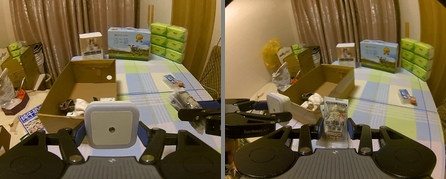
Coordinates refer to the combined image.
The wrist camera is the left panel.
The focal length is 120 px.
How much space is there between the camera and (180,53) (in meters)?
0.737

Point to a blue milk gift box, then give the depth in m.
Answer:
(128, 43), 0.750 m

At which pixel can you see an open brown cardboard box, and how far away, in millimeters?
(89, 80), 609 millimeters

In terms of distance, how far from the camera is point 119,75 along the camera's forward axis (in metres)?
0.676

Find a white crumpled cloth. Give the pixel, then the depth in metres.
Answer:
(81, 103), 0.429 metres

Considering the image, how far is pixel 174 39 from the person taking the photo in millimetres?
716

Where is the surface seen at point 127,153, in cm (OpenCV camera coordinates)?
(5.0, 18.9, 33.0)

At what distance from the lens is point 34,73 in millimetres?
1208

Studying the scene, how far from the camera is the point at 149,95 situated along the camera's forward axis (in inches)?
21.11

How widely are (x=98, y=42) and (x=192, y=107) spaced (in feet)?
2.181

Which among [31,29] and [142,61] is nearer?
[142,61]

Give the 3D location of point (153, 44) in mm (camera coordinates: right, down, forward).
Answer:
(326, -348, 864)

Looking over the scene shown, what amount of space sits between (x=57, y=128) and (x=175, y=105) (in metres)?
0.297

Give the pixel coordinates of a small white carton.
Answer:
(91, 45)

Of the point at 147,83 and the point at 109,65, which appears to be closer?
the point at 109,65

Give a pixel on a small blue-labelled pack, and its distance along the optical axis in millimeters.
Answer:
[170, 80], 573 millimeters

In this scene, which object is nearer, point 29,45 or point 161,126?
point 161,126

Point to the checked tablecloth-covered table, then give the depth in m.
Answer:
(148, 80), 0.629 m

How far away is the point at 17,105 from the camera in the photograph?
2.619 feet

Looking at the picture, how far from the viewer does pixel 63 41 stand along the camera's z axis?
1582 mm

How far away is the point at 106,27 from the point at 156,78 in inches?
46.21

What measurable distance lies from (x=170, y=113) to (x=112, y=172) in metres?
0.470

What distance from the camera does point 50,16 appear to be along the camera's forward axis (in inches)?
50.24
